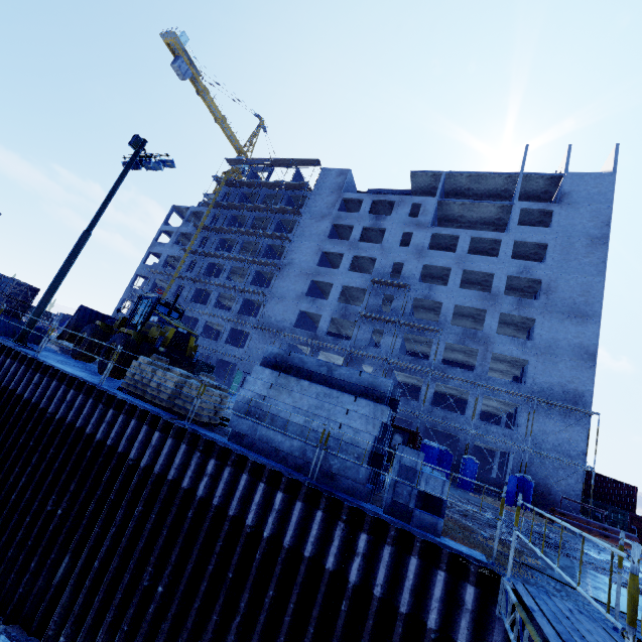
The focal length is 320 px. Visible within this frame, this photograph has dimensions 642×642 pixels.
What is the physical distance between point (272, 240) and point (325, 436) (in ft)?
122

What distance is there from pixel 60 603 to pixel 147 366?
6356 mm

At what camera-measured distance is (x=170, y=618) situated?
278 inches

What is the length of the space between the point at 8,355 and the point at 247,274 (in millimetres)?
30167

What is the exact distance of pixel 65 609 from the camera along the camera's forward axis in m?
7.93

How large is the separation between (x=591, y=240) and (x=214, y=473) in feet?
122

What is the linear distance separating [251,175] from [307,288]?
22934 mm

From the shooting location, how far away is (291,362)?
9.89 m

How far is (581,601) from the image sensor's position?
19.5 feet

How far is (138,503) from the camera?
333 inches

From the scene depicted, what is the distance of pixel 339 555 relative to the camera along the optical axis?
21.6 feet

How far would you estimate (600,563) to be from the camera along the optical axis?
39.6ft

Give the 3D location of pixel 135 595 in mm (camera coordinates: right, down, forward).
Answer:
(-4315, 6376, 7509)

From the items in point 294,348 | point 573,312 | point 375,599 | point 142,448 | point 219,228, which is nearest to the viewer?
point 375,599

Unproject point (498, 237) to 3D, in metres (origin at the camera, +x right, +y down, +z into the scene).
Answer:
(18.13, -8.56, 32.98)

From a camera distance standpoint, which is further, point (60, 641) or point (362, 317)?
point (362, 317)

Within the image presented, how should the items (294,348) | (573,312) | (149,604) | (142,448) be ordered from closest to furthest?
(149,604) → (142,448) → (573,312) → (294,348)

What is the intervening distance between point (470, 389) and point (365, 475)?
2446 centimetres

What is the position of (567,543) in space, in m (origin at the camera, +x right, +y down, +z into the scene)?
(10.67, 9.62, 13.96)

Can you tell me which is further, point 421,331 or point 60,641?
point 421,331

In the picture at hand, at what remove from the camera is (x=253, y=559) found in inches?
276

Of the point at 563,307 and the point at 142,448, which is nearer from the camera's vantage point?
the point at 142,448

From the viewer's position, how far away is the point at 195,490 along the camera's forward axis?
810 centimetres
